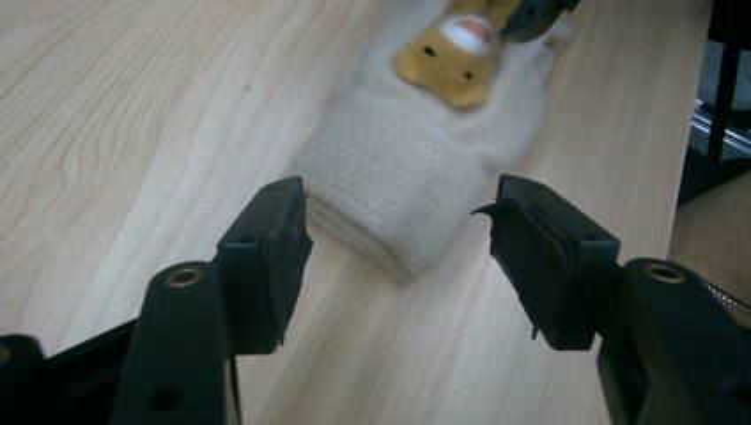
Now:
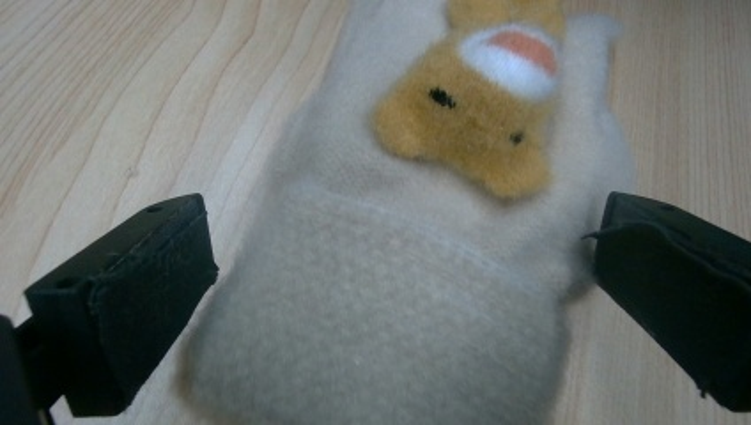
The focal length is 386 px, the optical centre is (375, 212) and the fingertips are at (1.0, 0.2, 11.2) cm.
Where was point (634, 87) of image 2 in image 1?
[579, 69]
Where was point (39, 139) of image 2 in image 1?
[193, 63]
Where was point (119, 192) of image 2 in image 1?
[240, 98]
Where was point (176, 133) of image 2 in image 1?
[273, 67]
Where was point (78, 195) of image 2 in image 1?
[217, 96]
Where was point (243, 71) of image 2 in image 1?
[316, 33]
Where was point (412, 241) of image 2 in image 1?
[407, 121]
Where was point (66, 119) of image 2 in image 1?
[208, 52]
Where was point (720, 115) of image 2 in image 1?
[634, 95]
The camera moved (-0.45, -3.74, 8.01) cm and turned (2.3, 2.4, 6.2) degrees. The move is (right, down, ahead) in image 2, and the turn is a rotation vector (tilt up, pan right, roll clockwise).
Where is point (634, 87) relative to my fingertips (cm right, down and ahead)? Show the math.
Match in image 1: (579, 69)
Lens distortion: small
With the camera's turn undone = (579, 69) rotated by (-2.3, -2.4, -6.2) degrees = (541, 69)
Disparity in x = 541 - 634 = -93 px
Pixels from centre = 541 - 375 = 166 px
Depth = (focal length × move right - pixels from centre × move ahead) / disparity = (386 × (-0.45) - 166 × 8.01) / (-93) = (-173.7 - 1329.66) / (-93) = -1503.36 / (-93) = 16.2 cm
Right of the camera = (x - centre x) × depth / focal length = (634 - 375) × 16.2 / 386 = 10.9 cm
Down from the camera = (y - centre y) × depth / focal length = (87 - 212) × 16.2 / 386 = -5.2 cm
Offset = (right, down, depth) - fingertips = (10.9, -5.2, 16.2) - (1.0, 0.2, 11.2) = (9.9, -5.4, 5.0) cm
Between the fingers? no
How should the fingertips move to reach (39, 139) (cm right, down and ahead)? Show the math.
Match in image 1: (193, 63)
Lens distortion: small
With the camera's turn undone = (193, 63) rotated by (-2.3, -2.4, -6.2) degrees = (161, 99)
Disparity in x = 161 - 39 = 122 px
Pixels from centre = 161 - 375 = -214 px
Depth = (focal length × move right - pixels from centre × move ahead) / disparity = (386 × (-0.45) - (-214) × 8.01) / 122 = (-173.7 - (-1714.14)) / 122 = 1540.44 / 122 = 12.6 cm
Right of the camera = (x - centre x) × depth / focal length = (39 - 375) × 12.6 / 386 = -11.0 cm
Down from the camera = (y - centre y) × depth / focal length = (139 - 212) × 12.6 / 386 = -2.4 cm
Offset = (right, down, depth) - fingertips = (-11.0, -2.4, 12.6) - (1.0, 0.2, 11.2) = (-12.0, -2.6, 1.4) cm
Between the fingers? no
